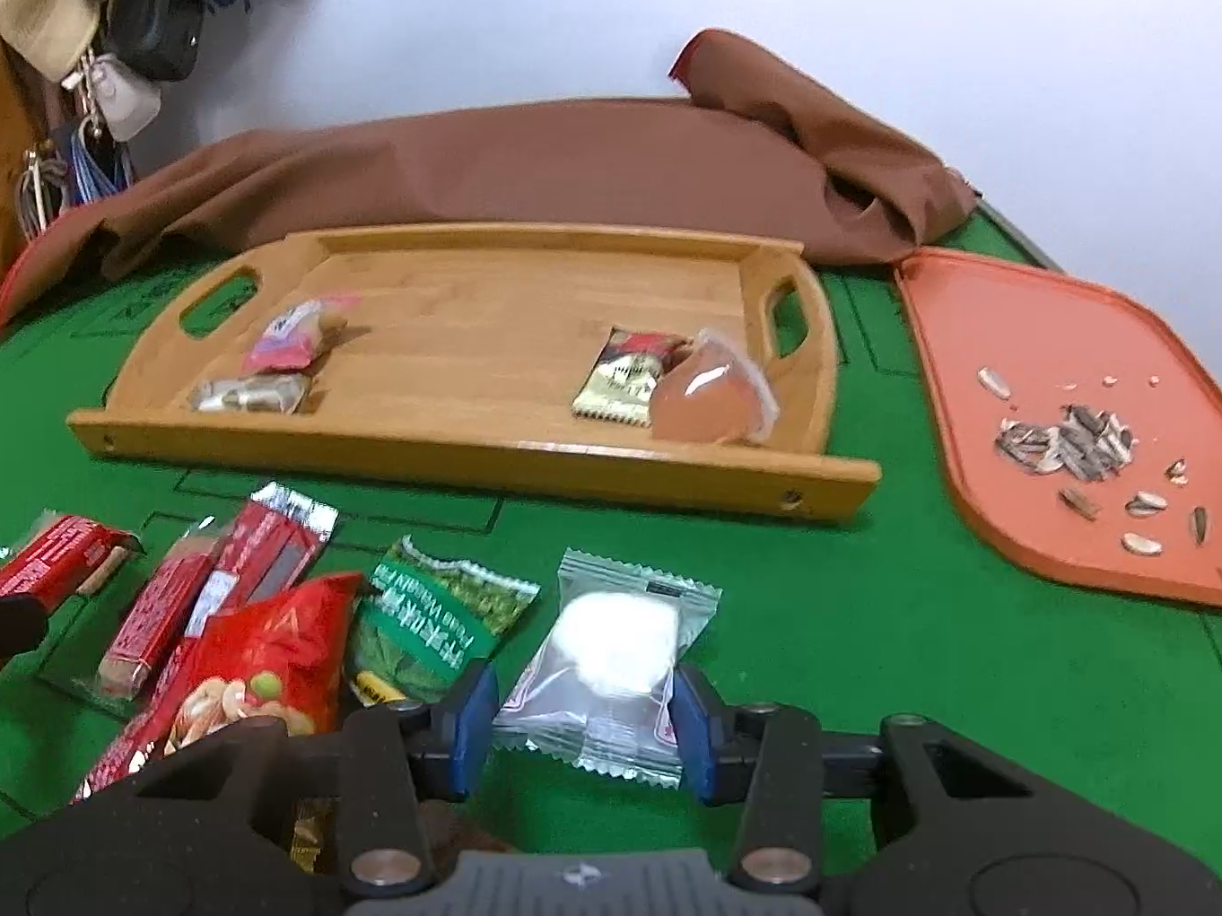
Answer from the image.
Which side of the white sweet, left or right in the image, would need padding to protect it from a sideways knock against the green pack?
left
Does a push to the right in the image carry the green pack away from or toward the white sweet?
toward
